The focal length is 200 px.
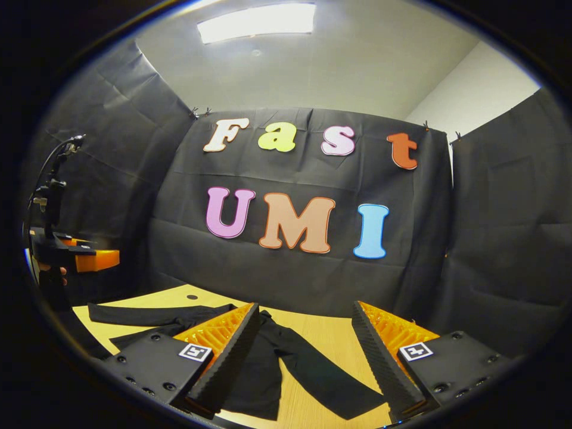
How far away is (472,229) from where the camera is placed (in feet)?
2.147

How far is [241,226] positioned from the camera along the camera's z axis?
1.003m

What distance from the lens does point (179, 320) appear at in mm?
479

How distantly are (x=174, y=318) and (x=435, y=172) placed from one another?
4.794 ft

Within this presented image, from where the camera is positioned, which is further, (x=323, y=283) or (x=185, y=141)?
(x=185, y=141)

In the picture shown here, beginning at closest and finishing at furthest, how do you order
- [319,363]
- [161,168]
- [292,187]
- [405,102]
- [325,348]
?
[319,363]
[325,348]
[292,187]
[161,168]
[405,102]

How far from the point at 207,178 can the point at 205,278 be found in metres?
0.667

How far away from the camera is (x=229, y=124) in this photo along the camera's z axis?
125.7cm

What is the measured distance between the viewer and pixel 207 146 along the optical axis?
48.27 inches

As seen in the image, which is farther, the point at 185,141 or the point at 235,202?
the point at 185,141

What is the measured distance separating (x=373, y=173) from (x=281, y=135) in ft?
1.985

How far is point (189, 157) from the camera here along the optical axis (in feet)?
3.979

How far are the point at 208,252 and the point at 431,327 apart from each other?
4.460ft

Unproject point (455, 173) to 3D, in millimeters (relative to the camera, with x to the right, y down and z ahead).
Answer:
(1003, -323, 835)

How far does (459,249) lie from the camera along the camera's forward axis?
0.717 meters

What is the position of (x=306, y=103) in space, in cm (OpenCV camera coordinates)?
(21.4, -156.6, 206.2)

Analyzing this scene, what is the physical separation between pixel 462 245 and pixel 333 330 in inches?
31.98

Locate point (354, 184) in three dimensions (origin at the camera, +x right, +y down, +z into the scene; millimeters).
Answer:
(348, -183, 962)

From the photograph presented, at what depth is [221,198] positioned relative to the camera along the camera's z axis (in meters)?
1.065

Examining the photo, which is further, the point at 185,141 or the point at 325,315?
the point at 185,141

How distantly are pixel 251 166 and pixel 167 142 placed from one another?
758 mm

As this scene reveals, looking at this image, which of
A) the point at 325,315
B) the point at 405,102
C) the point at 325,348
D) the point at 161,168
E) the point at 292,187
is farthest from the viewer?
the point at 405,102

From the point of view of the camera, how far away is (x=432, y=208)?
2.769ft
